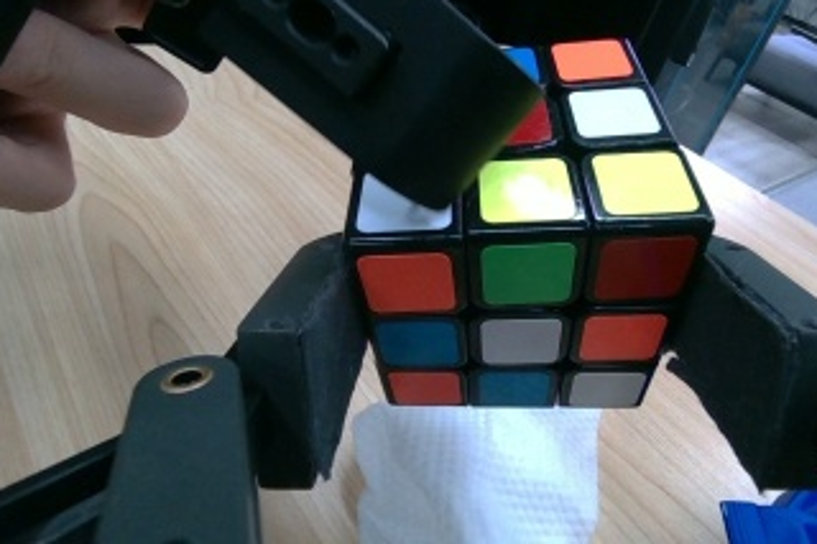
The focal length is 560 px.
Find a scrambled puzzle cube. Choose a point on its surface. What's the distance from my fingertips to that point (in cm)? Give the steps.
Where the fingertips would meet: at (516, 269), depth ≈ 11.2 cm
Scrambled puzzle cube: at (524, 282), depth ≈ 8.5 cm
Forward = object depth - fingertip depth = 8.5 - 11.2 = -2.7 cm
Right of the fingertips ≈ -0.1 cm
Down from the fingertips ≈ 0.0 cm
Straight-line distance = √(forward² + right² + down²) = √((-2.7)² + (-0.1)² + 0.0²) = 2.7 cm
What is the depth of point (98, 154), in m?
0.283
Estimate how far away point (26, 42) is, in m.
0.103
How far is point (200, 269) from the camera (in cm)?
24.0
